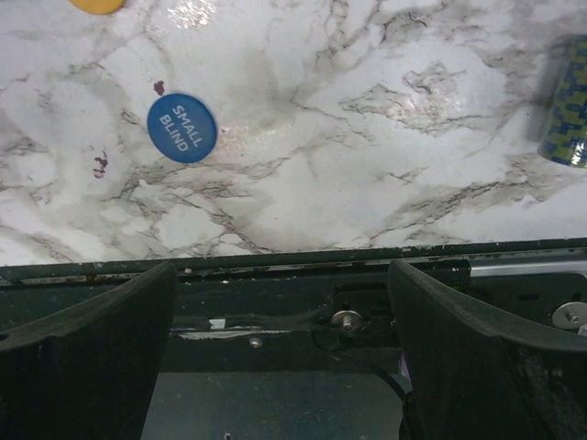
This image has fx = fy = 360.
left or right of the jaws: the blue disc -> left
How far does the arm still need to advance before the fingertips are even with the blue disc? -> around 130 mm
